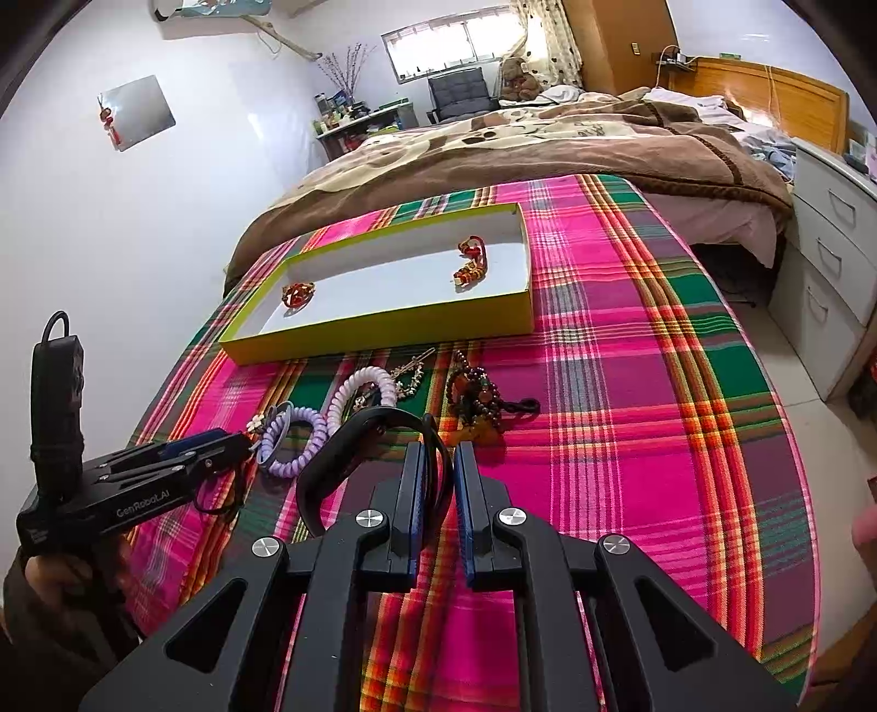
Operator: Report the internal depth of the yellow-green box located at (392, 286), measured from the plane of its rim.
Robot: roughly 3.2 centimeters
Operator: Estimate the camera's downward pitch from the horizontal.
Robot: roughly 42°
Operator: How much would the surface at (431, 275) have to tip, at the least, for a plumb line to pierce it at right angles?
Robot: roughly 2°
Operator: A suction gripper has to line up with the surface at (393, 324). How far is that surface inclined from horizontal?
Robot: roughly 87°
